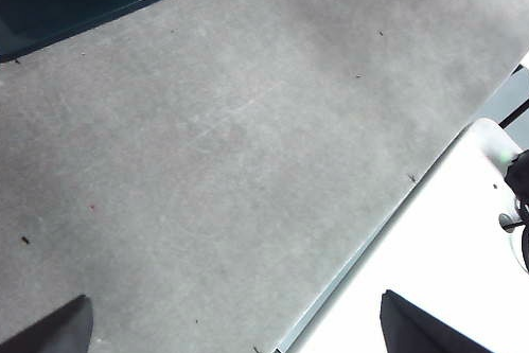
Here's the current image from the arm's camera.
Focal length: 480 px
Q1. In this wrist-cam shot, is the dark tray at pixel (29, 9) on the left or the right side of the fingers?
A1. Easy: left.

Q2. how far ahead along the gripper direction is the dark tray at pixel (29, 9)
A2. Roughly 25.1 cm.

